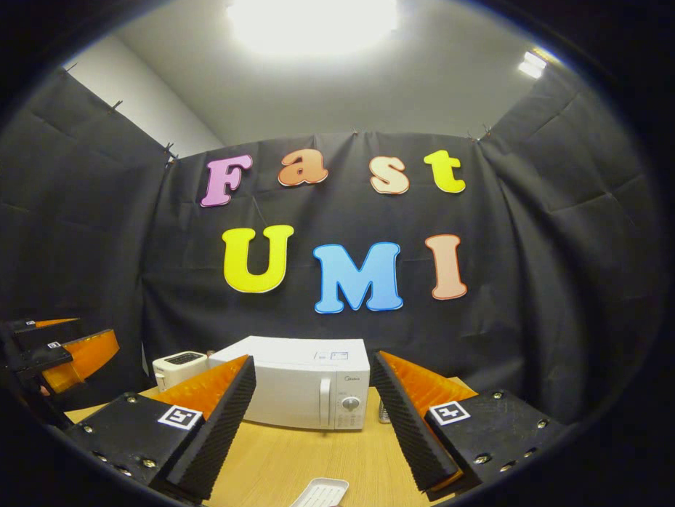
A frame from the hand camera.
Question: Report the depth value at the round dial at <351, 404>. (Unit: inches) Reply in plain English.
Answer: 17.2 in from the camera.

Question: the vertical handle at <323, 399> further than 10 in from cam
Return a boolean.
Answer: true

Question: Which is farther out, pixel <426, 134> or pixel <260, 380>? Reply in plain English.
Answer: Pixel <426, 134> is the farther one.

